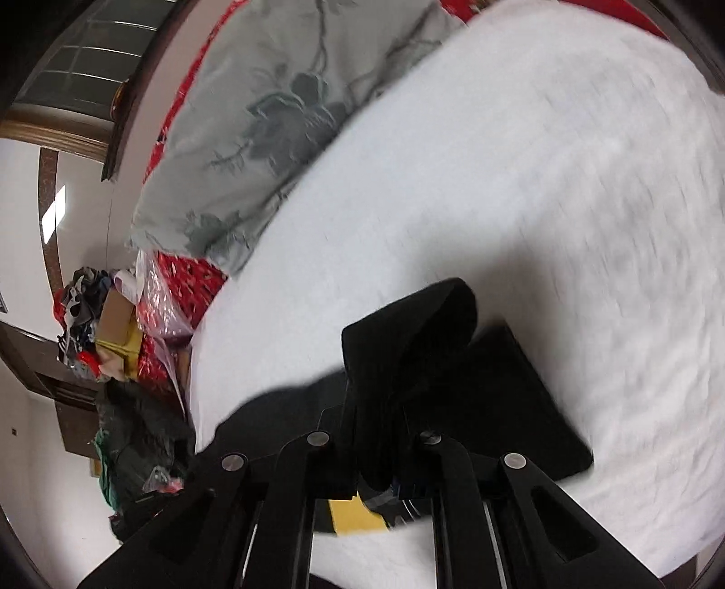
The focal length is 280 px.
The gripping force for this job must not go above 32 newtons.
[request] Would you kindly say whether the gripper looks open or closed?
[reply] The gripper looks closed, pinching some fabric.
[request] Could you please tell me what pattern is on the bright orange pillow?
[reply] The pillow is grey, with a floral pattern.
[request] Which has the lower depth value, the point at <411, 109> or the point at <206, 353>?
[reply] the point at <411, 109>
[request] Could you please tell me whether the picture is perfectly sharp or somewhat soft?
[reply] Somewhat soft and grainy.
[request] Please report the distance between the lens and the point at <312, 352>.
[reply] 248 millimetres
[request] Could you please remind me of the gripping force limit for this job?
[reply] 32 newtons.
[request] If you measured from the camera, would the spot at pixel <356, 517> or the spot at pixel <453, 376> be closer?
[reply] the spot at pixel <453, 376>
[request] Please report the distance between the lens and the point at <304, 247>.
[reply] 308 millimetres
